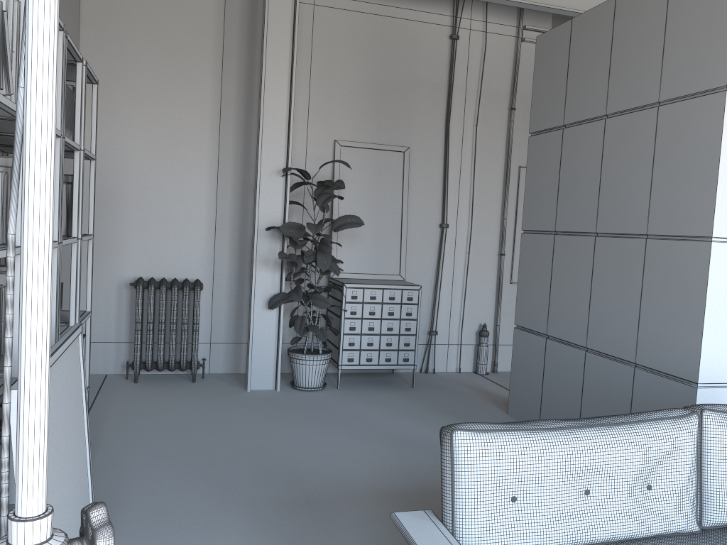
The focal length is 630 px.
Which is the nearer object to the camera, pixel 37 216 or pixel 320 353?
pixel 37 216

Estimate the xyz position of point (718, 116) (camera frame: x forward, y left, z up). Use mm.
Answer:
(3454, -1945, 855)

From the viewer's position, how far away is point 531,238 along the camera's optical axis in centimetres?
525

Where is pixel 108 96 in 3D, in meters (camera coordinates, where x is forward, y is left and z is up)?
(5.88, 2.39, 1.65)

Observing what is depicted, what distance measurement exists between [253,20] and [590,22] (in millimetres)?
3233

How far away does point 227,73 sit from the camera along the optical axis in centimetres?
616

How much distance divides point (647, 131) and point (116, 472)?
3.90 meters

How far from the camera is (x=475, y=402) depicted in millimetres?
5848

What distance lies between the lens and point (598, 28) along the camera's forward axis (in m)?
4.49

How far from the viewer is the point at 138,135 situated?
236 inches

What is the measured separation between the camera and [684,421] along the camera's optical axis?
232 centimetres

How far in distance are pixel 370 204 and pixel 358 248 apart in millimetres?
488

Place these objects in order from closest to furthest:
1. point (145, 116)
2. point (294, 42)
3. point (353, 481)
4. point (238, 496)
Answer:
point (238, 496) → point (353, 481) → point (294, 42) → point (145, 116)

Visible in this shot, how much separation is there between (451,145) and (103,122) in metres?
3.53

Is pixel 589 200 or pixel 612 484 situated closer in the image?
pixel 612 484

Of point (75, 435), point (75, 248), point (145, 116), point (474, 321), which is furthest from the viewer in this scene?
point (474, 321)

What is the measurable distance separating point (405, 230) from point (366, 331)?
125 cm

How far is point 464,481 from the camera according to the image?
206 centimetres

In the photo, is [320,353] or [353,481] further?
[320,353]

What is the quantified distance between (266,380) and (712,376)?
371cm

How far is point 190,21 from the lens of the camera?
603cm

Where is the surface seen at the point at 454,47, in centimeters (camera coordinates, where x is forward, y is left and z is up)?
(671, -96, 240)

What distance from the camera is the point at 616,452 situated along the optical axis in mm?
2193
